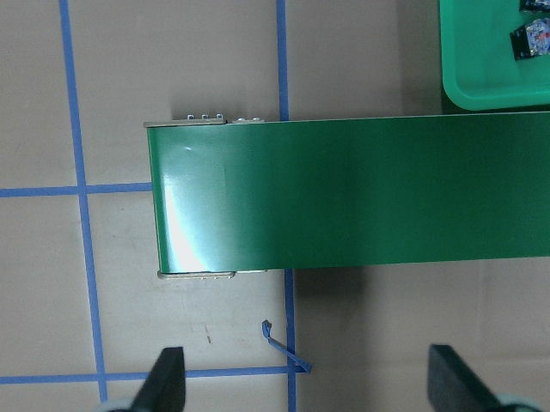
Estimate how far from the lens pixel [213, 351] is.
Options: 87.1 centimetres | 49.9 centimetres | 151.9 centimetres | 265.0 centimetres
49.9 centimetres
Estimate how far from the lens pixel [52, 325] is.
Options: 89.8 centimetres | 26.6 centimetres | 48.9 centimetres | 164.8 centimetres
48.9 centimetres
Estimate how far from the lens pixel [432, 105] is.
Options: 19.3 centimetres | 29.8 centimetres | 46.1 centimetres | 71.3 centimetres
46.1 centimetres
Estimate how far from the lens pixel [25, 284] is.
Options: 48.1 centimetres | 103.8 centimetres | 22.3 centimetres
48.1 centimetres
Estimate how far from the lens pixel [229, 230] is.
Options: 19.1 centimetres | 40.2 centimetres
40.2 centimetres
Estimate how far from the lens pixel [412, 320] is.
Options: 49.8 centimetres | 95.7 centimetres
49.8 centimetres
